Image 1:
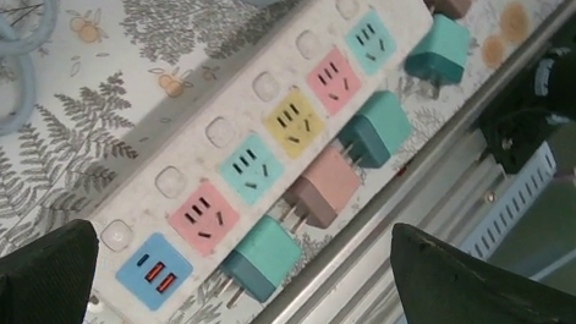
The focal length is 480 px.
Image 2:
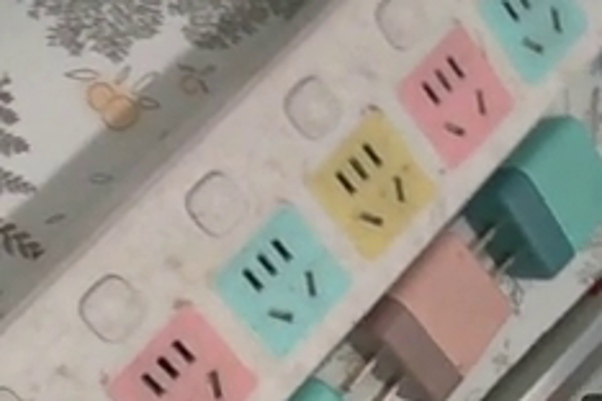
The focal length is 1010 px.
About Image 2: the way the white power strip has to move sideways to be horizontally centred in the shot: right.
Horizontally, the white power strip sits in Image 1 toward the left.
